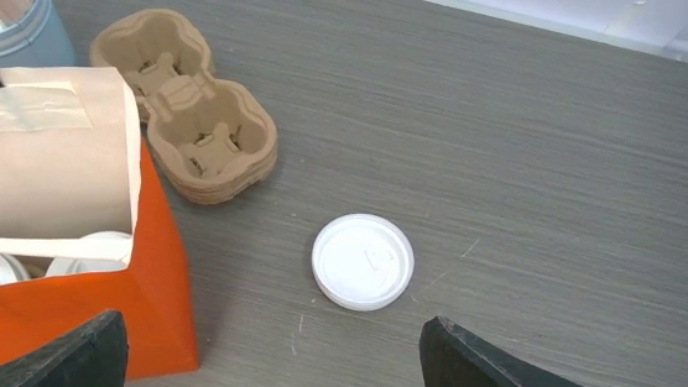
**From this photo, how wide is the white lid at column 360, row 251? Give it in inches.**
roughly 3.6 inches

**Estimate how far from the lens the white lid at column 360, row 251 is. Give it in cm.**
roughly 50.1 centimeters

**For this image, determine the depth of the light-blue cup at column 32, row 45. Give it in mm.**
roughly 447 millimeters

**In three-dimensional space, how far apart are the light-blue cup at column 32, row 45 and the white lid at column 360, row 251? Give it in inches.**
roughly 13.2 inches

